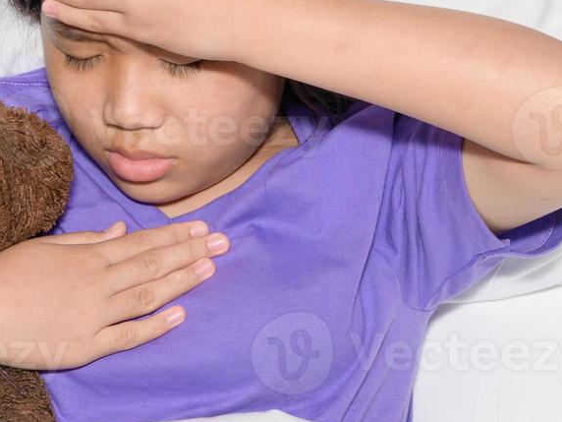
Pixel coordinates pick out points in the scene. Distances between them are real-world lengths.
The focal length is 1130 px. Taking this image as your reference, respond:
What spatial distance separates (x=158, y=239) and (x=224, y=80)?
5.8 inches

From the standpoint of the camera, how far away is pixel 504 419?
1060 mm

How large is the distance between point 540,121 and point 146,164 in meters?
0.31

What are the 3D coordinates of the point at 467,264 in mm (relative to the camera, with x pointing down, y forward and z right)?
(44, 934, 154)

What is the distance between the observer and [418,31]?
842mm

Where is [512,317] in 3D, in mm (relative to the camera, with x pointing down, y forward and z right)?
(104, 1110, 228)

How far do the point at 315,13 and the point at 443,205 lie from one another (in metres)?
0.20

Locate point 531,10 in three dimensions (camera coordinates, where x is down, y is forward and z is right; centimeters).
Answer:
(-19, 103, 23)

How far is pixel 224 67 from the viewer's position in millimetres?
911

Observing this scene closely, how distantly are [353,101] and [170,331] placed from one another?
0.93 feet

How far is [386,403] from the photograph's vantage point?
3.26 feet

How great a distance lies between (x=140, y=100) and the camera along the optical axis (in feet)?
2.90

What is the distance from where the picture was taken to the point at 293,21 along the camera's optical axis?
33.6 inches

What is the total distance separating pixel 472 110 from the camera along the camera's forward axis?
83cm

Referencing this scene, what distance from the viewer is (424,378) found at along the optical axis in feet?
3.61

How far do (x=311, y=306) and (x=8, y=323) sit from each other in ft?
0.78

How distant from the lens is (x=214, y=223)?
3.24 ft

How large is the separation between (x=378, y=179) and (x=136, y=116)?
215 mm
